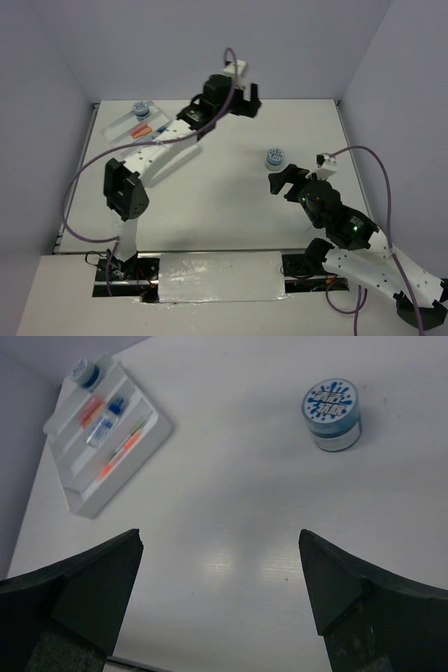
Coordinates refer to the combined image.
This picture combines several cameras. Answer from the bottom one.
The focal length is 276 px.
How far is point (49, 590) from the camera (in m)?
0.076
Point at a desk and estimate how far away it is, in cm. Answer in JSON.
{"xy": [231, 497], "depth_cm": 42.5}
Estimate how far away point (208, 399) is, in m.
0.511
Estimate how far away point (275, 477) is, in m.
0.400
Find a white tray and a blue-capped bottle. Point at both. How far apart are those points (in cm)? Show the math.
White tray: pixel (83, 490), depth ≈ 60.4 cm
Blue-capped bottle: pixel (105, 423), depth ≈ 60.6 cm
Gap across the image ≈ 15.8 cm
Depth gap = 60.6 - 60.4 = 0.2 cm
Distance = √(gap across the image² + depth gap²) = √(15.8² + 0.2²) = 15.8 cm
